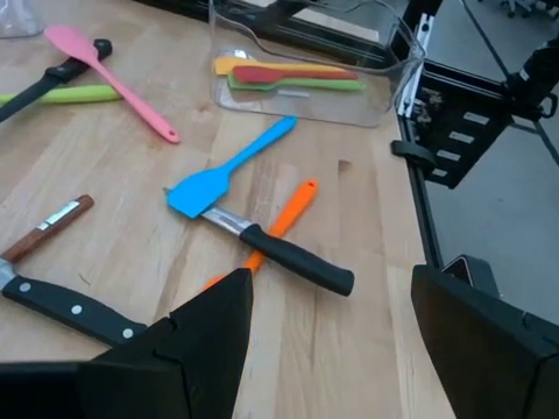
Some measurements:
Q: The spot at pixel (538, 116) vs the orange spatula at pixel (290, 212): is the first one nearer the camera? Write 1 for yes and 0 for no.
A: 0
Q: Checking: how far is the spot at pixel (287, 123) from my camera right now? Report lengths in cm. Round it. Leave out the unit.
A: 45
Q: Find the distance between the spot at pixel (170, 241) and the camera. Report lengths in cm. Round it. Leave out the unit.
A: 31
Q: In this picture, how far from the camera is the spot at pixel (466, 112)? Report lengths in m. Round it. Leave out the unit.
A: 0.64
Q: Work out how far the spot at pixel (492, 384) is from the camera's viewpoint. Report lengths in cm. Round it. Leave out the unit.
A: 7
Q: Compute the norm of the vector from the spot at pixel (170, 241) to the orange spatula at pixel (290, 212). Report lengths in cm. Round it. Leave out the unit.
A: 11
